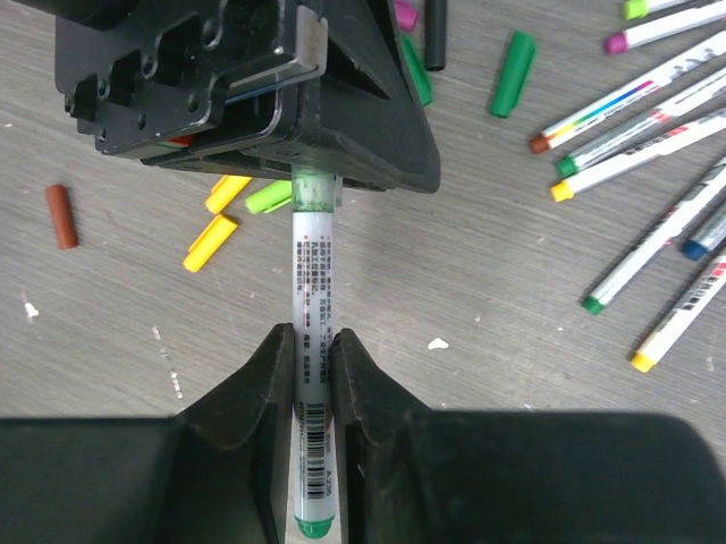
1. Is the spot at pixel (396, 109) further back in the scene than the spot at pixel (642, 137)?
no
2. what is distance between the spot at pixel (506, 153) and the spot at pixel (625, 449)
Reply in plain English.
Straight-line distance, the spot at pixel (506, 153) to the spot at pixel (625, 449): 260 mm.
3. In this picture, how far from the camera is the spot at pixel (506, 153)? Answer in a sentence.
The depth of the spot at pixel (506, 153) is 276 mm.
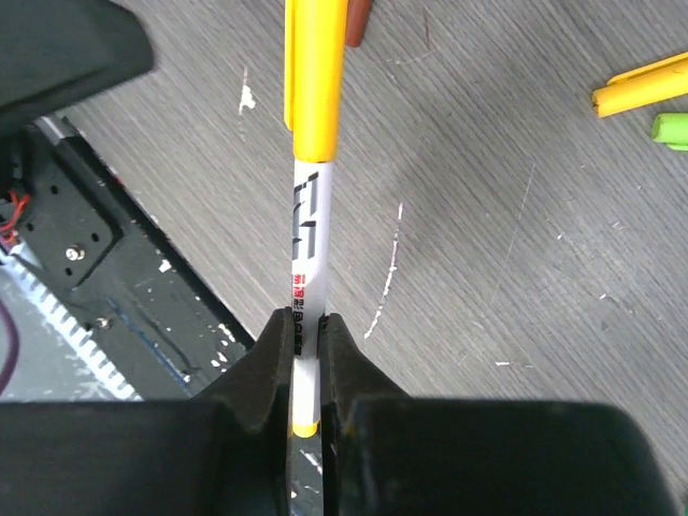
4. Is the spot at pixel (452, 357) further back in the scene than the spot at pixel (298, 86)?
yes
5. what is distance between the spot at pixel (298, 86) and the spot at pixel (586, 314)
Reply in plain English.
Straight-line distance, the spot at pixel (298, 86) to the spot at pixel (586, 314): 183 mm.
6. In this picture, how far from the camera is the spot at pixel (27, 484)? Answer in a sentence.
The depth of the spot at pixel (27, 484) is 29 mm.
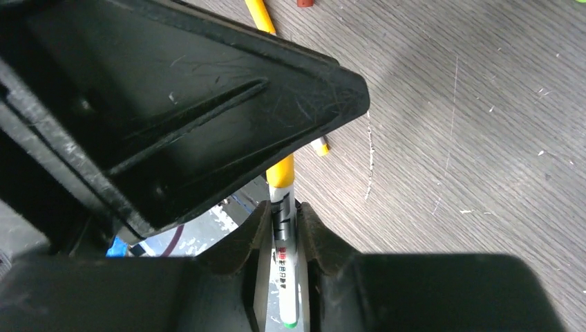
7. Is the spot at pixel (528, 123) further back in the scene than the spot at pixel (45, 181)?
yes
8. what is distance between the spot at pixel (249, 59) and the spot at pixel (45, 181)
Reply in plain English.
Straight-line distance, the spot at pixel (249, 59) to the spot at pixel (45, 181): 59 mm.
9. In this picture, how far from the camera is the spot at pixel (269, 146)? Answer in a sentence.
The depth of the spot at pixel (269, 146) is 97 mm.
